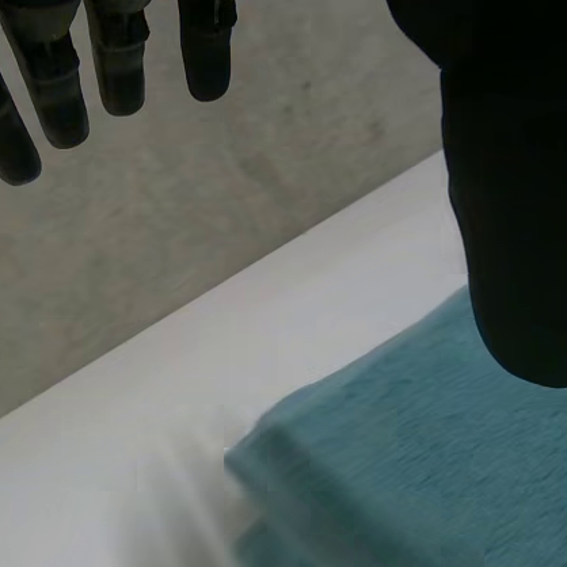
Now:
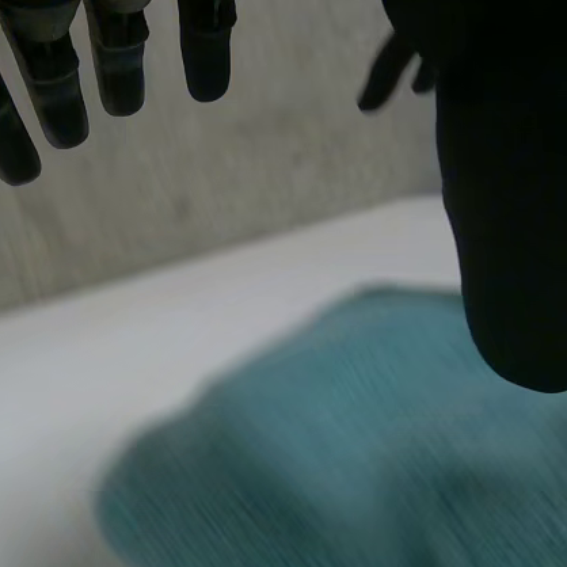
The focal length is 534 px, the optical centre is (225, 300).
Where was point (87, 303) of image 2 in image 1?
[320, 237]
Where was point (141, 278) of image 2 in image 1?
[358, 205]
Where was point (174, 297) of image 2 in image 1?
[406, 209]
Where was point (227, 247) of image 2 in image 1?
[426, 156]
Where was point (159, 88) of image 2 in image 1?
[333, 19]
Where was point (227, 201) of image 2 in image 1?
[416, 111]
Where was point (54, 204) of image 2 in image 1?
[268, 155]
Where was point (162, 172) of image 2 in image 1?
[352, 100]
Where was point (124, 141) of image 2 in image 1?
[313, 80]
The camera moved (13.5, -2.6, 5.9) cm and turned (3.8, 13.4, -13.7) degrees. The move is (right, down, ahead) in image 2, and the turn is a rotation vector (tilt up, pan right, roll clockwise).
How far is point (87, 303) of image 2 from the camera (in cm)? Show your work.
In image 1: (320, 237)
Lens distortion: small
Without the rotation = (320, 237) rotated by (-3.8, -13.4, 13.7) degrees = (203, 282)
Parallax in x = 203 - 87 = 116 px
Pixels from centre = 203 - 225 = -22 px
Depth = (focal length · move right - pixels from centre · move ahead) / parallax = (534 · 13.5 - (-22) · 5.9) / 116 = (7209 - (-129.8)) / 116 = 7338.8 / 116 = 63.3 cm
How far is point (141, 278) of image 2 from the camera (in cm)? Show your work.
In image 1: (358, 205)
Lens distortion: small
Without the rotation = (358, 205) rotated by (-3.8, -13.4, 13.7) degrees = (245, 262)
Parallax in x = 245 - 141 = 104 px
Pixels from centre = 245 - 225 = 20 px
Depth = (focal length · move right - pixels from centre · move ahead) / parallax = (534 · 13.5 - 20 · 5.9) / 104 = (7209 - 118) / 104 = 7091 / 104 = 68.2 cm
